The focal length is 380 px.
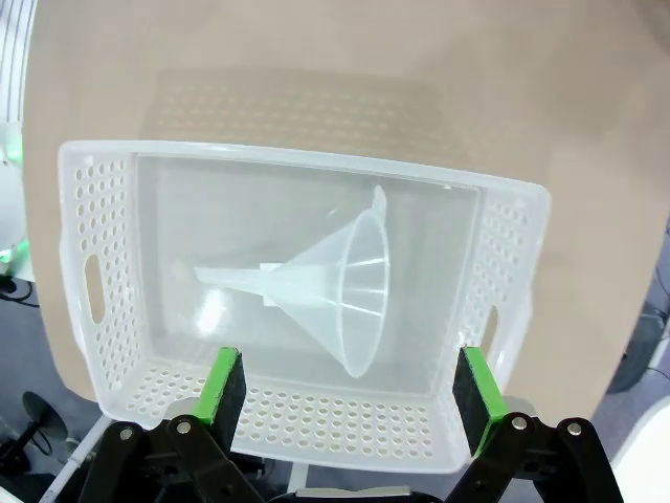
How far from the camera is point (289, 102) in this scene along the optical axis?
0.240 m

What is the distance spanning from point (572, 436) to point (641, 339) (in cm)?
110.2

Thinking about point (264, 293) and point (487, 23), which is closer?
point (487, 23)

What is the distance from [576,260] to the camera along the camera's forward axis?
0.265 meters

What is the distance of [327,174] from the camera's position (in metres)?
0.254

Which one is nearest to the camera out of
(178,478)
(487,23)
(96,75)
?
(178,478)

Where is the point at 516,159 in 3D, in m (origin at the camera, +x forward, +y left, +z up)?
(0.244, -0.128, 0.071)

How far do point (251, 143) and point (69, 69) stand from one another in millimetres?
182

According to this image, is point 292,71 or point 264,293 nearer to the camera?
point 292,71

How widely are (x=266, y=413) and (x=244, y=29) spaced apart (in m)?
0.289

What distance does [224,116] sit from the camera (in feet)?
0.801

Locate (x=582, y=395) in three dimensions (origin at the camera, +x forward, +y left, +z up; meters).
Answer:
(0.309, -0.247, -0.137)

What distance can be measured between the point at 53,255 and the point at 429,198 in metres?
0.332

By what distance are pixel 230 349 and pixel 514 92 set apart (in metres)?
0.241

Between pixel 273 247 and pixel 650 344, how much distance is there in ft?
3.756

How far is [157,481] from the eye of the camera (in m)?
0.084

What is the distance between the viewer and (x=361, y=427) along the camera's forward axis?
28.1 cm

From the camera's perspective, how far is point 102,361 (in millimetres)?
241

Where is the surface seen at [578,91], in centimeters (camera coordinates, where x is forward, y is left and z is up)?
(22.2, -17.9, 12.5)

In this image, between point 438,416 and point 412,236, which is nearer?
point 412,236

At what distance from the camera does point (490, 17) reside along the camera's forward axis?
0.211 metres

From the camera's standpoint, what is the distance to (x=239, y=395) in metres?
0.124

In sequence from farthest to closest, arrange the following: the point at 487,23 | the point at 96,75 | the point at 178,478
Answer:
the point at 96,75 → the point at 487,23 → the point at 178,478
